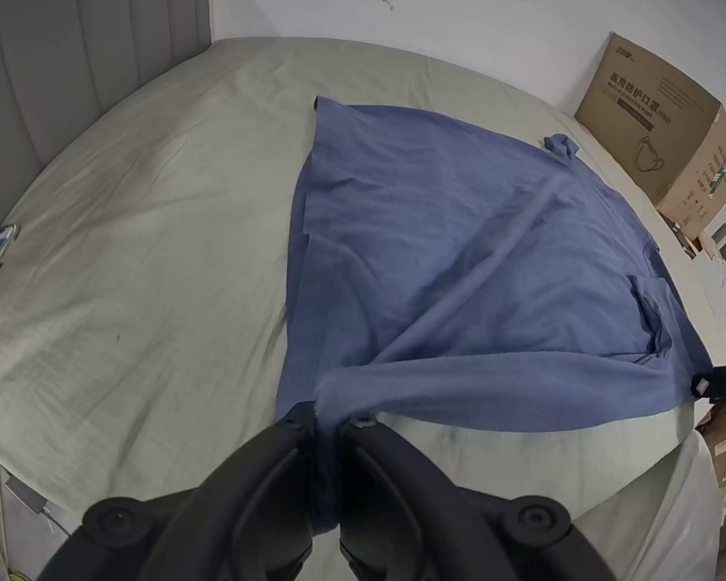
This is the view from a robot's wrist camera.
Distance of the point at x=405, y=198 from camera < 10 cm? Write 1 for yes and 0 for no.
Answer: 0
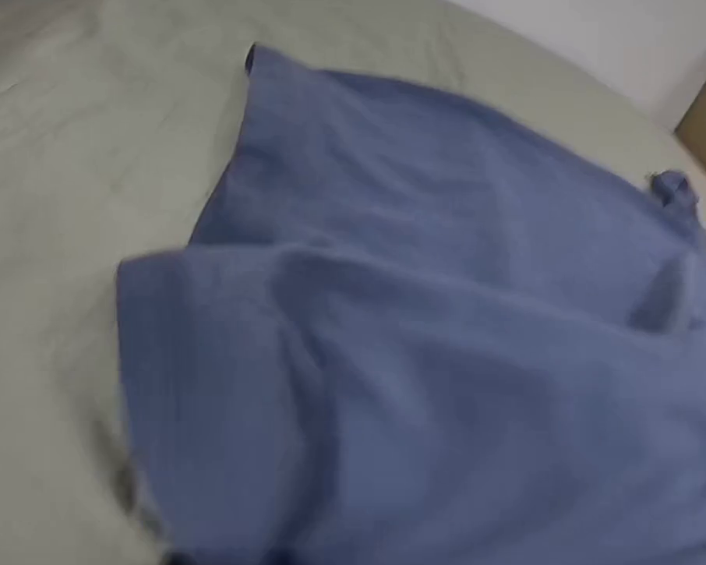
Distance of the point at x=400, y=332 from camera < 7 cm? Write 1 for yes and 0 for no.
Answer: 0
